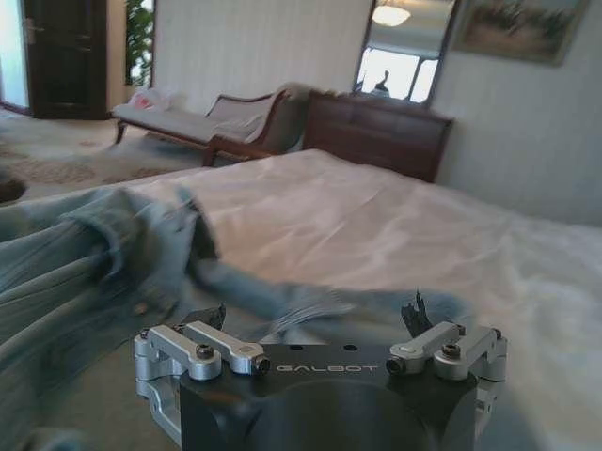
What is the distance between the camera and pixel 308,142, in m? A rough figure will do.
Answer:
3.17 meters
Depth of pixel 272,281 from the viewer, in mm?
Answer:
574 millimeters
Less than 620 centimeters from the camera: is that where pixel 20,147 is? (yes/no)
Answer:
Yes
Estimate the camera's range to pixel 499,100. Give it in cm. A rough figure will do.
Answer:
295 centimeters
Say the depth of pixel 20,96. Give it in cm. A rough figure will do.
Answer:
389 centimeters
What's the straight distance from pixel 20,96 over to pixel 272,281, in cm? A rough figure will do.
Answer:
466 centimeters
